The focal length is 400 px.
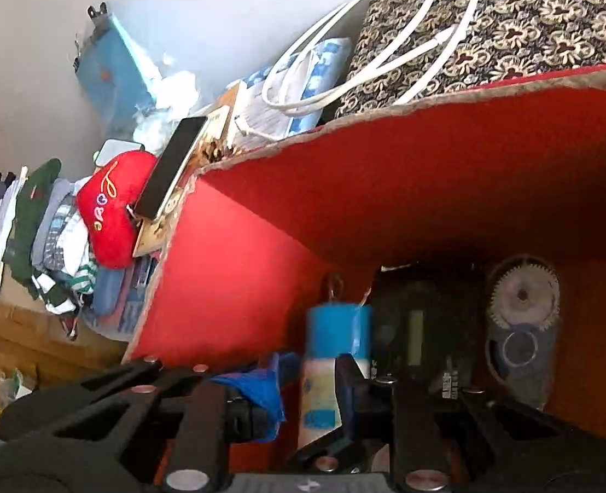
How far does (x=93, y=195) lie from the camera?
1.858 ft

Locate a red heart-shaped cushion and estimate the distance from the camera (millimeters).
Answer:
(112, 212), 561 millimeters

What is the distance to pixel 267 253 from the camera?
0.237 m

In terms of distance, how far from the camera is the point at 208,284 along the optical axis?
210 millimetres

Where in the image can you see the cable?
[377,42]

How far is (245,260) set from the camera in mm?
226

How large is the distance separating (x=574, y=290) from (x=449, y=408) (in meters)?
0.135

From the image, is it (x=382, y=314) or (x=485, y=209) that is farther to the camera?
(x=382, y=314)

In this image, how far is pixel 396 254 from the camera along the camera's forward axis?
22.9 centimetres

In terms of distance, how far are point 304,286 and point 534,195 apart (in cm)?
15.4

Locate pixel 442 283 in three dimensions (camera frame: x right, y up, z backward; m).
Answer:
(0.072, -0.019, -0.202)

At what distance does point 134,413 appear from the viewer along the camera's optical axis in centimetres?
7.3

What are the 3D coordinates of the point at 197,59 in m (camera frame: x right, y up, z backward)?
(-0.185, 0.327, -0.644)

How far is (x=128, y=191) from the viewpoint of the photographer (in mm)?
579

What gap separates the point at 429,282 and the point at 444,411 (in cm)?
13.3

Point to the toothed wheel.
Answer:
(522, 299)

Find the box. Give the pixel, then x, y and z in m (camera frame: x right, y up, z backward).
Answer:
(476, 168), at (0.062, 0.029, -0.136)

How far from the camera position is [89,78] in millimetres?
692

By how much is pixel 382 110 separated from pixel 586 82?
6.7 centimetres

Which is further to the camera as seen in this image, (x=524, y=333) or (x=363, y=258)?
(x=363, y=258)

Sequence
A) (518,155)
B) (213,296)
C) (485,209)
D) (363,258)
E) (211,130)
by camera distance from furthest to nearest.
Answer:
(211,130), (363,258), (213,296), (485,209), (518,155)

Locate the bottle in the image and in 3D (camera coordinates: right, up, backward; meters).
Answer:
(322, 392), at (0.010, -0.074, -0.199)
